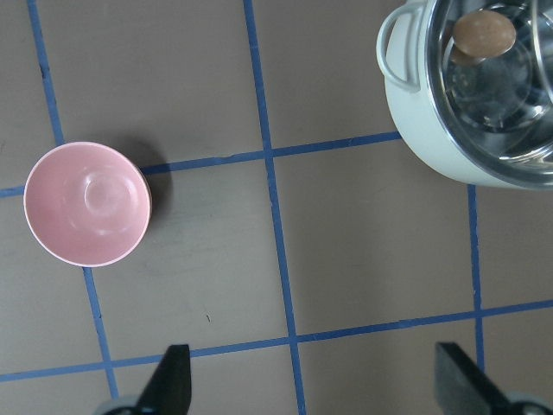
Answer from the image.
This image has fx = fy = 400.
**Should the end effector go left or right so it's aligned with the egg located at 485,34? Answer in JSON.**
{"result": "right"}

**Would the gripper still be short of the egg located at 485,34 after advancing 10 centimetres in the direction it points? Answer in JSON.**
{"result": true}

